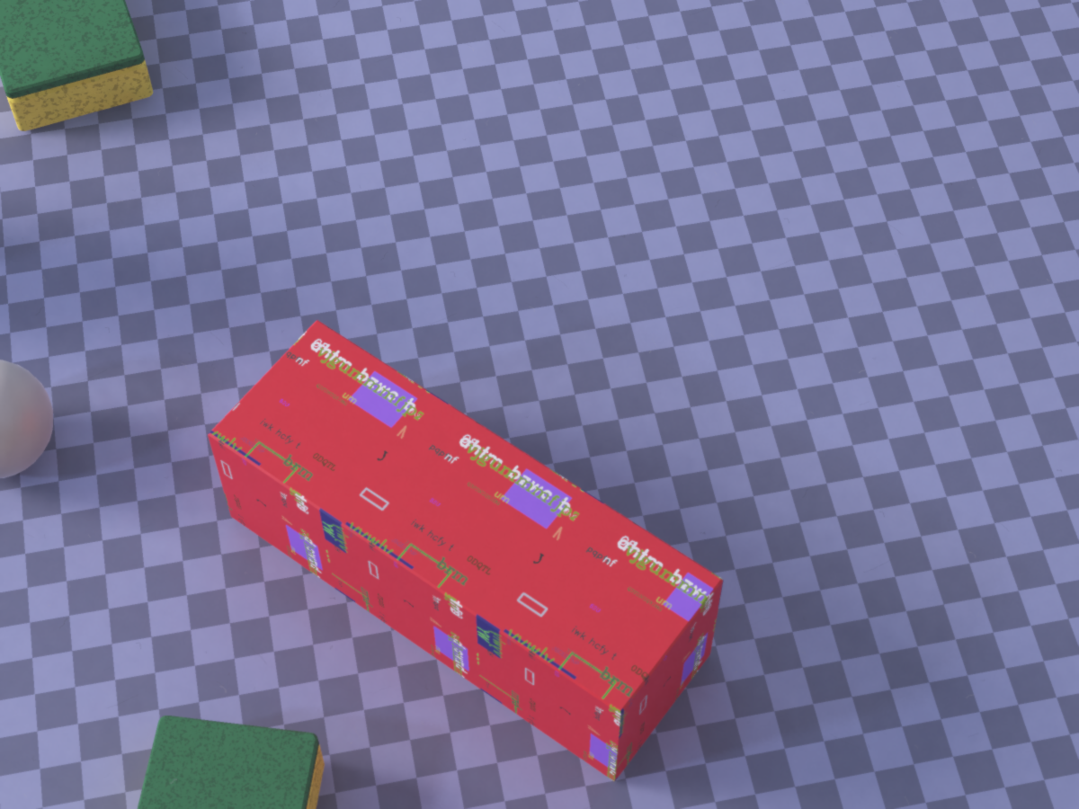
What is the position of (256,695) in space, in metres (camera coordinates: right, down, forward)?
(-0.109, 0.112, 0.762)

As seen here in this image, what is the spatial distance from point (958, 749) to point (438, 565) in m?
0.212

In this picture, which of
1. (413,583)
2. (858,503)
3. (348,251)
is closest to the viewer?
(413,583)

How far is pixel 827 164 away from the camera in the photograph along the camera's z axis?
35.30 inches

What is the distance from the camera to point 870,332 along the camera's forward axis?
0.849 m

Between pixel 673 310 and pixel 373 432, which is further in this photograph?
pixel 673 310

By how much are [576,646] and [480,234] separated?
243mm

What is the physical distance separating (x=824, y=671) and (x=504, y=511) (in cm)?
14.5

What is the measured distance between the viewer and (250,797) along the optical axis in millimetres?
712

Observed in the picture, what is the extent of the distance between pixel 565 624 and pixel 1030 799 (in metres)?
0.192

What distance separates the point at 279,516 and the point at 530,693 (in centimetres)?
12.1

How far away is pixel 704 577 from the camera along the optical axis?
71.3 cm

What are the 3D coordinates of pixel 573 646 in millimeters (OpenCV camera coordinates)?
(12, 86, 699)

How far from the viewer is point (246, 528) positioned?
2.624 feet

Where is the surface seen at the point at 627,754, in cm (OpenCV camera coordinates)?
(3.3, 13.1, 73.5)

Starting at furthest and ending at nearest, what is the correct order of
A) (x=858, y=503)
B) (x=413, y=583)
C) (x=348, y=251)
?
(x=348, y=251)
(x=858, y=503)
(x=413, y=583)

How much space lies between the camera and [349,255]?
0.870 metres

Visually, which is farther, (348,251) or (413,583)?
(348,251)

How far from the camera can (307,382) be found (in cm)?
75.6

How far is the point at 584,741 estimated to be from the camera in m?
0.730

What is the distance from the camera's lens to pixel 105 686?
764mm

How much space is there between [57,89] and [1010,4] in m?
0.450
